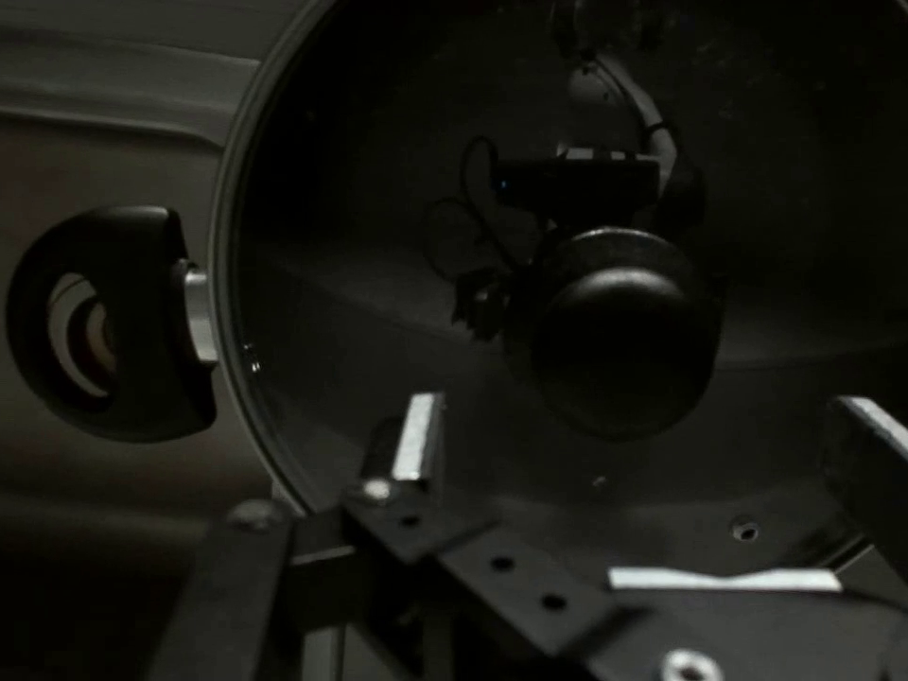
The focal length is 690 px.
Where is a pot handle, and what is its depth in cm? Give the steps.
Location: (126, 389)
Edge pixels: (80, 213), (131, 440)
Size in the image = sqrt((131 - 80)**2 + (440 - 213)**2) = 233 px
Physical size ~ 7.7 cm
Distance = focal length * physical size / size in the image = 690 * 7.7 / 233 = 22.8 cm
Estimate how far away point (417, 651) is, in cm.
10.6
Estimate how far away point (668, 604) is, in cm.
9.2
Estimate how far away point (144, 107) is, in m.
0.314
